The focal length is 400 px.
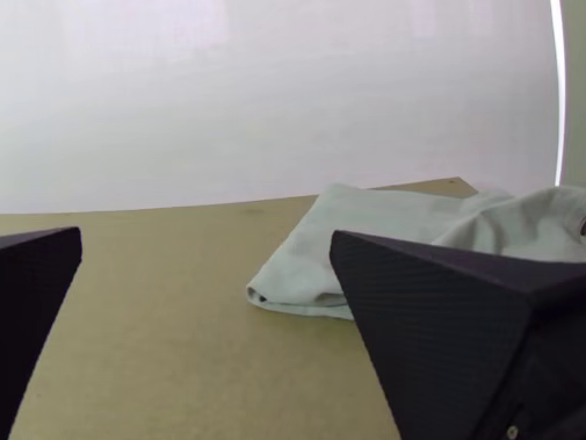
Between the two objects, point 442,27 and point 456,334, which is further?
point 442,27

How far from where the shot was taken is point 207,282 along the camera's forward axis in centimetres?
38.2

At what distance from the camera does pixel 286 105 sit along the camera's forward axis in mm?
547

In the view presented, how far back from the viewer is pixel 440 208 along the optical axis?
0.414m

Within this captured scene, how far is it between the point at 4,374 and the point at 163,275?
0.342 meters

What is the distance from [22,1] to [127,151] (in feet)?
0.998

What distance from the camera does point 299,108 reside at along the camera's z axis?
0.551 m

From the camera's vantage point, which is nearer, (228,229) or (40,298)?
(40,298)

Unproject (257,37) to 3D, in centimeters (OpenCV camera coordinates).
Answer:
(-4.4, -24.9, 50.7)

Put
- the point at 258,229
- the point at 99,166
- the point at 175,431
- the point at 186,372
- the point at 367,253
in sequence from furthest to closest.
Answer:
the point at 99,166, the point at 258,229, the point at 186,372, the point at 175,431, the point at 367,253

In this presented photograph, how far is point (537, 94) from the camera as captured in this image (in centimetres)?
58.3

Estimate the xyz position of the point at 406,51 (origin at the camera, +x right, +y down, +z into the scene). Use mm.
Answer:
(177, -235, 534)

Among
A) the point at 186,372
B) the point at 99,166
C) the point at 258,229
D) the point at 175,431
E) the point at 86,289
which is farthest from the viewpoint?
the point at 99,166

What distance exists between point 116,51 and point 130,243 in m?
0.279

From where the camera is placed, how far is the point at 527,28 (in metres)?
0.538

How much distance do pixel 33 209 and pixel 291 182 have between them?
0.440 m

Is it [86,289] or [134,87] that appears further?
[134,87]

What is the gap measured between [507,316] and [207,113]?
53.9cm

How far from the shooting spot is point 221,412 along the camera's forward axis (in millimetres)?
233

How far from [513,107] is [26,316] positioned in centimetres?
70.2

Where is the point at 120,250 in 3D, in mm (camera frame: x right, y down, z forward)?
(-205, 42, 450)

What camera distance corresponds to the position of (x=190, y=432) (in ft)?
0.711

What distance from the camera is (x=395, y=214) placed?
420 millimetres
